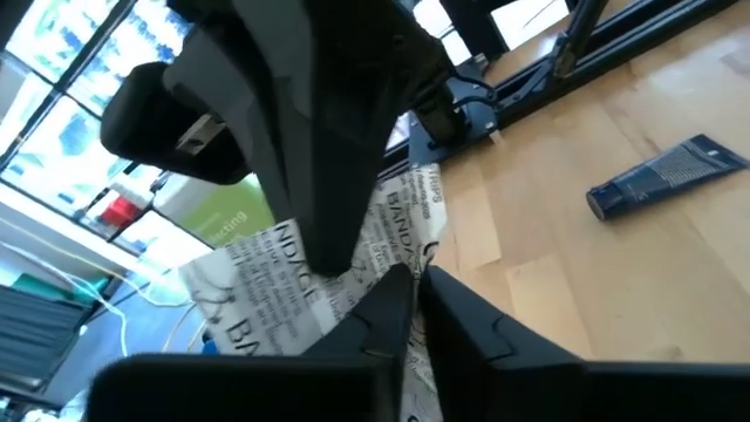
The gripper should point straight at the white printed bandage packet. How far must it move in each in-plane direction in centimeters? Reply in plain English.
You point straight at the white printed bandage packet after moving 3.8 centimetres left and 0.1 centimetres down.
Tell me the sideways offset of the dark navy mini tube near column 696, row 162 relative to the end effector. Use centimeters. Reply in plain English.
In the left-right direction, the dark navy mini tube is displaced from the claw by 23.4 centimetres right.
For this image, determine the depth of the dark navy mini tube. Use centimeters. Reply in plain English.
From the lens, the dark navy mini tube is about 28.8 centimetres away.
